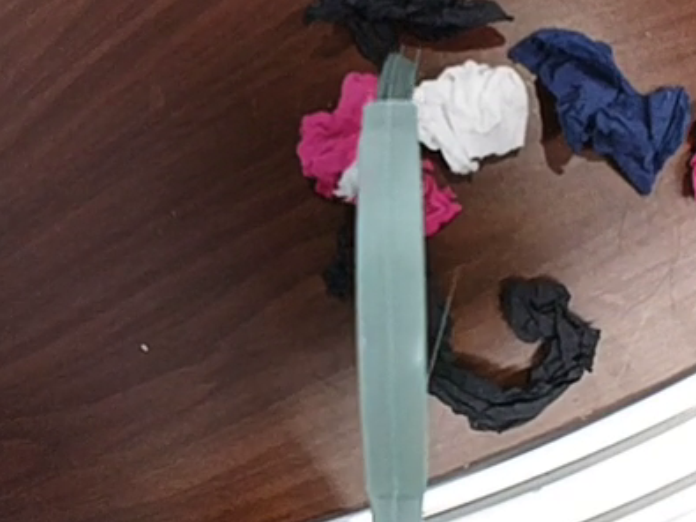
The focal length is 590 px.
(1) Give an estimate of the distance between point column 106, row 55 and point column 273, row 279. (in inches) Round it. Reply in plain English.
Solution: Point column 106, row 55 and point column 273, row 279 sit about 5 inches from each other.
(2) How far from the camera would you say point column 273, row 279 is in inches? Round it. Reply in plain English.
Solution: Seen from the camera, point column 273, row 279 lies at a depth of 10 inches.
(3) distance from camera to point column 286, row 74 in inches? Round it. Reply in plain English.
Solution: The z-distance from the camera to point column 286, row 74 is 9 inches.
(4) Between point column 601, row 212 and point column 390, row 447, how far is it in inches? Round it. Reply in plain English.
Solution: The straight-line distance between point column 390, row 447 and point column 601, row 212 is 6 inches.
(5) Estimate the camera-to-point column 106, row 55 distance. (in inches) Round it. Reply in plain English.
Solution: In this image, the depth of point column 106, row 55 is roughly 10 inches.
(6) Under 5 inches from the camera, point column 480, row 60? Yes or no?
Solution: no
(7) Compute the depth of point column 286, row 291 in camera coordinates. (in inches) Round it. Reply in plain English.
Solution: The distance between the lens and point column 286, row 291 is 10 inches.
